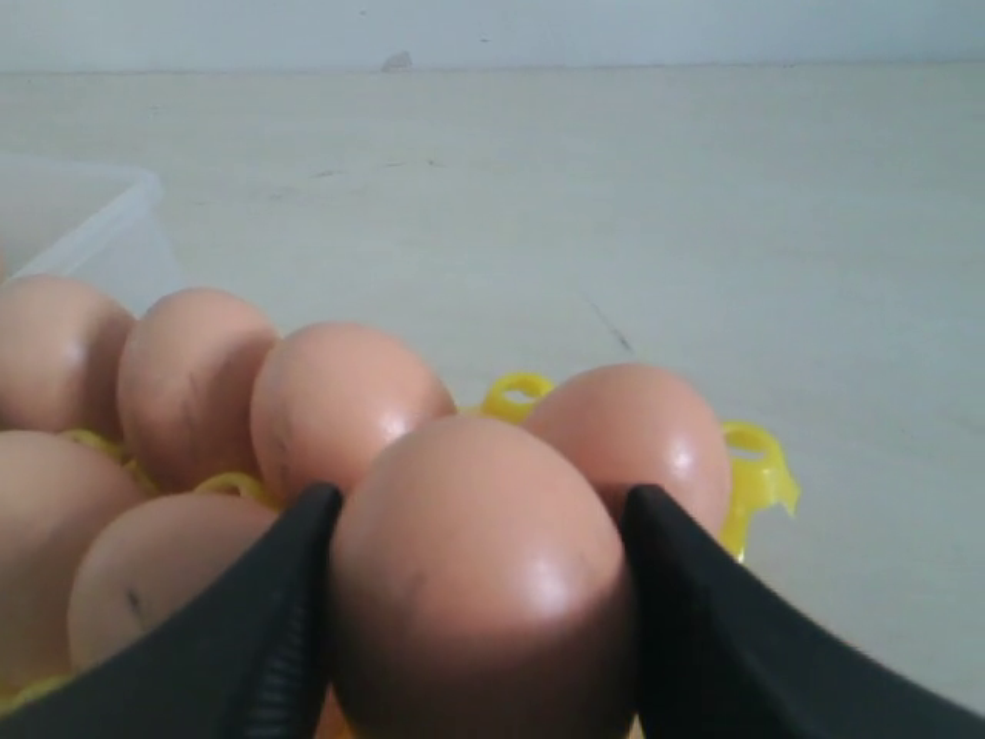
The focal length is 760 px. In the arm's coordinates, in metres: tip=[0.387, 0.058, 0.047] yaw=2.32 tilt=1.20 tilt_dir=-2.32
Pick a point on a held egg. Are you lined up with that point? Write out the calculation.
Held egg: at (477, 618)
Going straight down, the gripper lands at: (486, 536)
Gap right in the picture: about 0.003 m
Gap up in the picture: about -0.026 m
Picture right, in the arm's axes = (cos(yaw), sin(yaw)) = (cos(2.32), sin(2.32)) = (-0.681, 0.732)
Picture up, in the arm's axes = (-sin(yaw), cos(yaw)) = (-0.732, -0.681)
Move = gap right * picture right + gap up * picture up = 0.003 * (-0.681, 0.732) + (-0.026) * (-0.732, -0.681) = (0.017, 0.020) m
Goal = tip + move = (0.387, 0.058) + (0.017, 0.020) = (0.404, 0.078) m
Length of the move = sqrt(0.017^2 + 0.020^2) = 0.026 m
Lined up (within 0.02 m)? 0.026 >= 0.02, so no
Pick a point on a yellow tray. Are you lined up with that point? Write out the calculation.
Yellow tray: at (756, 468)
Going straight down, the gripper lands at: (486, 536)
Gap right in the picture: about 0.050 m
Gap up in the picture: about 0.026 m
Picture right, in the arm's axes = (cos(yaw), sin(yaw)) = (cos(2.32), sin(2.32)) = (-0.681, 0.732)
Picture up, in the arm's axes = (-sin(yaw), cos(yaw)) = (-0.732, -0.681)
Move = gap right * picture right + gap up * picture up = 0.050 * (-0.681, 0.732) + 0.026 * (-0.732, -0.681) = (-0.053, 0.019) m
Goal = tip + move = (0.387, 0.058) + (-0.053, 0.019) = (0.334, 0.077) m
Length of the move = sqrt((-0.053)^2 + 0.019^2) = 0.056 m
Lined up (within 0.02 m)? 0.056 >= 0.02, so no
